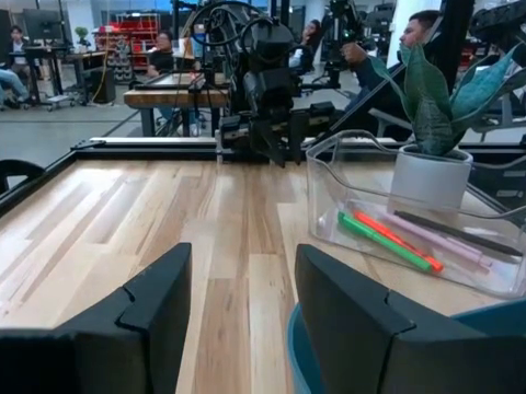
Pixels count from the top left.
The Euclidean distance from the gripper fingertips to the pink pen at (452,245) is 412 millimetres.
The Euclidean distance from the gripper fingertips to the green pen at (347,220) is 385 millimetres.
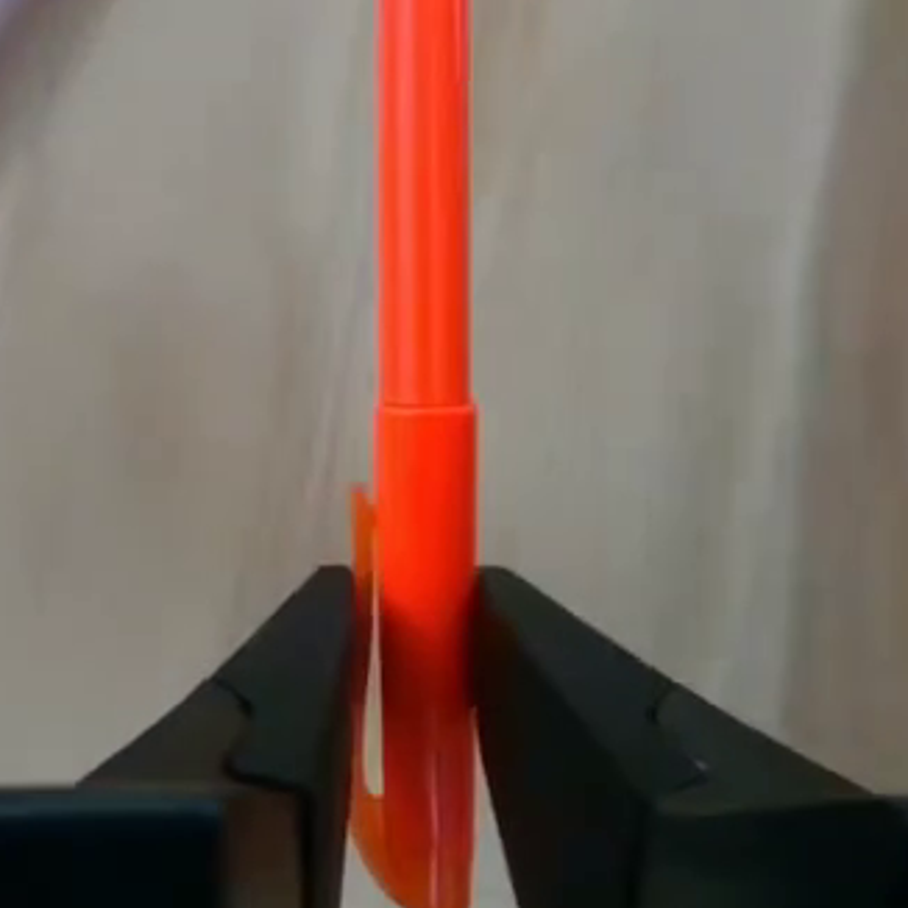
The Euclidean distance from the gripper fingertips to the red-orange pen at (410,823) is 24 millimetres.
